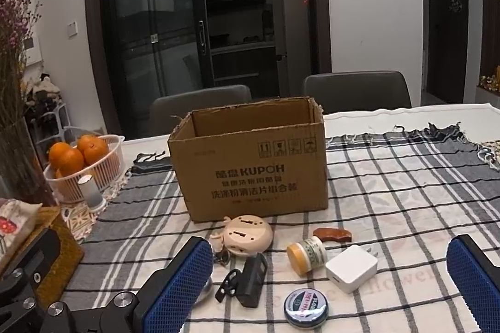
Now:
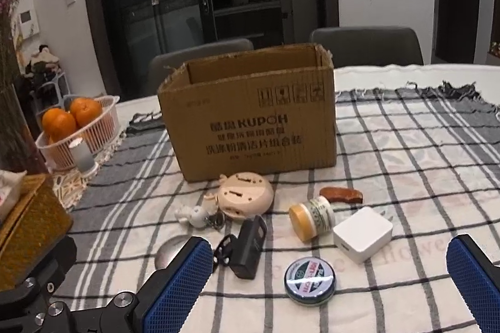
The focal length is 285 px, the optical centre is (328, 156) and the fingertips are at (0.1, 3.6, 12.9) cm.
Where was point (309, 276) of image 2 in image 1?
[305, 304]
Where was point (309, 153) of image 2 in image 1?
[304, 198]
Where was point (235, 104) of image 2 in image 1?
[238, 155]
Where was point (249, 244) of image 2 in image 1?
[253, 278]
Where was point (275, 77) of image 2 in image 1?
[273, 132]
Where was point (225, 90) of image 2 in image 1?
[229, 143]
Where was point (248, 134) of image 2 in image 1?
[249, 181]
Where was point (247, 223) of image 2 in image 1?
[250, 260]
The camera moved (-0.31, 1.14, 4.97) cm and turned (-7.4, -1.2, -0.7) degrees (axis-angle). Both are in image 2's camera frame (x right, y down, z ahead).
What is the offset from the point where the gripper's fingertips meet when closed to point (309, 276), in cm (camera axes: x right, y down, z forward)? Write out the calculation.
Match in image 1: (305, 304)
Lens distortion: too large to triangulate
Depth by eye ≈ 25.0 cm
Right of the camera ≈ -1.8 cm
Down from the camera ≈ 11.2 cm
From the fingertips = (right, down, depth) − fingertips = (-1.8, 11.2, 25.0) − (0.1, 3.6, 12.9) = (-1.9, 7.6, 12.1) cm
Between the fingers? no
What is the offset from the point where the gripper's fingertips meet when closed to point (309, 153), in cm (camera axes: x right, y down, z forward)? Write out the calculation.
Match in image 1: (304, 198)
Lens distortion: small
Without the rotation = (304, 198) rotated by (7.4, 1.2, 0.7) degrees = (310, 161)
Parallax in y = 161 − 153 = 8 px, too small to triangulate
Depth by eye ≈ 39.4 cm
Right of the camera = (x − centre x) × depth / focal length = (309 − 328) × 39.4 / 285 = -2.6 cm
Down from the camera = (y − centre y) × depth / focal length = (153 − 156) × 39.4 / 285 = -0.4 cm
From the fingertips = (right, down, depth) − fingertips = (-2.6, -0.4, 39.4) − (0.1, 3.6, 12.9) = (-2.7, -4.0, 26.5) cm
Between the fingers? no
